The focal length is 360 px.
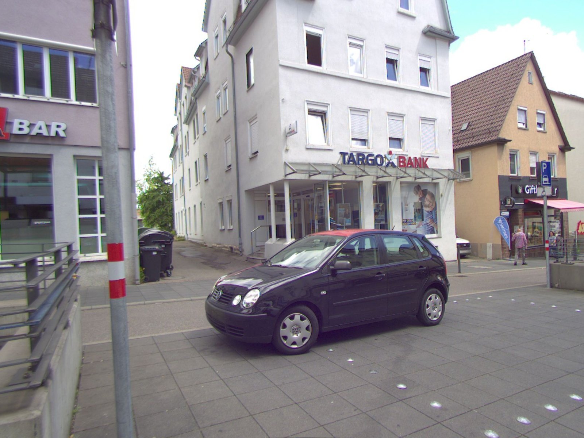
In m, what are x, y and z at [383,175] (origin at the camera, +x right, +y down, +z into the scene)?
(3.95, -1.83, 15.42)

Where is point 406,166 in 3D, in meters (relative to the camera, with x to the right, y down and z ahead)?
(5.20, -2.30, 16.11)

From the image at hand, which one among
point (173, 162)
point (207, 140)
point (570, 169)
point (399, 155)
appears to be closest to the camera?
point (399, 155)

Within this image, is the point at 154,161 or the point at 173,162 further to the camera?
the point at 154,161

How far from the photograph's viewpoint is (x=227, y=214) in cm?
1937

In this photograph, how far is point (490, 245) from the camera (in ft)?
64.4

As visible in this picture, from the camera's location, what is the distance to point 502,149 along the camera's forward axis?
770 inches

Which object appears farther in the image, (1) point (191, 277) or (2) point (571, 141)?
(2) point (571, 141)

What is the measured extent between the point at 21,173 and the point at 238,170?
319 inches

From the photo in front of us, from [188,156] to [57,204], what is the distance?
20392 millimetres

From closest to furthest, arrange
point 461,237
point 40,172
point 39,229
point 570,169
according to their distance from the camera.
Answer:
point 39,229
point 40,172
point 461,237
point 570,169

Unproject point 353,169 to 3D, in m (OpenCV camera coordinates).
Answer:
(2.56, -1.95, 14.71)

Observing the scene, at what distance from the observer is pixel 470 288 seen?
905 centimetres

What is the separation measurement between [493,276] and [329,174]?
6754 mm

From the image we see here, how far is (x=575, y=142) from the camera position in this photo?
2562 centimetres

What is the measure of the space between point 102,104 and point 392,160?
49.2 ft

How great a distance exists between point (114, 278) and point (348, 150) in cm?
902

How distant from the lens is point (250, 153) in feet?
51.6

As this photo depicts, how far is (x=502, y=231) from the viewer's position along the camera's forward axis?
19.2m

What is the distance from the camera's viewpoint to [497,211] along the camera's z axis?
19307 mm

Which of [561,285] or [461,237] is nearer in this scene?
[561,285]

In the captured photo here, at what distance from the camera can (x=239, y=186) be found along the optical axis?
56.2 feet

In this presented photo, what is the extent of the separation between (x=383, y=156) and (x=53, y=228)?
1201cm
